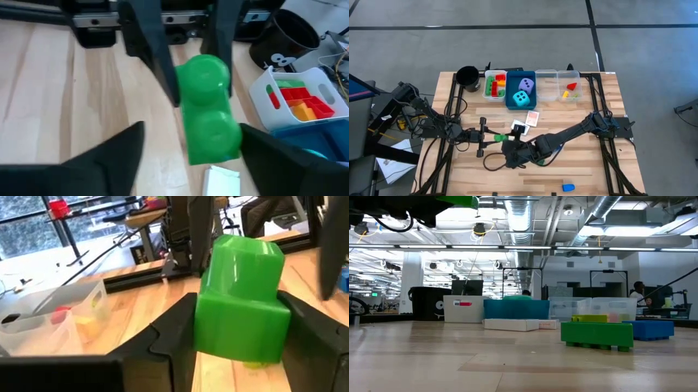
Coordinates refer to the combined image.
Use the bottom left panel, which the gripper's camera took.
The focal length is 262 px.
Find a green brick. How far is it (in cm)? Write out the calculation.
Position in the image: (243, 299)
Endpoints: (232, 358), (260, 239)
Size in pixels = sqrt((260 - 232)^2 + (358 - 239)^2) = 122 px
True size: about 4.1 cm
Distance = focal length * true size / size in pixels = 262 * 4.1 / 122 = 8.8 cm
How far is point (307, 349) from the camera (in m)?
0.074
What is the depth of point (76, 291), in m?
0.616
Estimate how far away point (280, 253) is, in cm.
9.2
